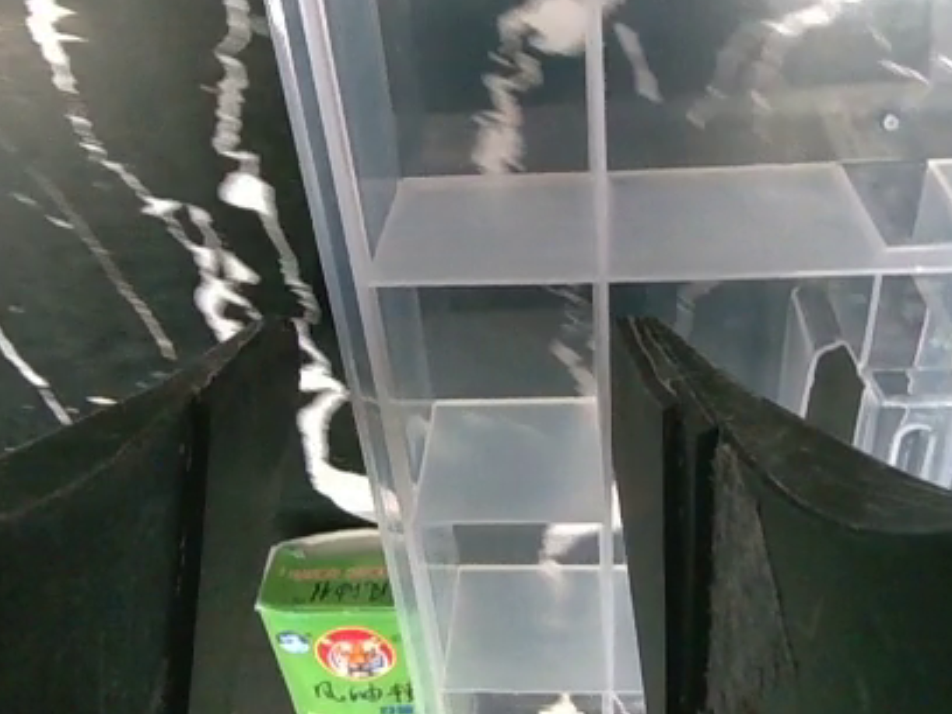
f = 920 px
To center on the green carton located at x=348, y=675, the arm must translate left.
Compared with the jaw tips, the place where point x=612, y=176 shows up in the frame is higher.
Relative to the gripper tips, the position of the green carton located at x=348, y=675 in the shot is lower.
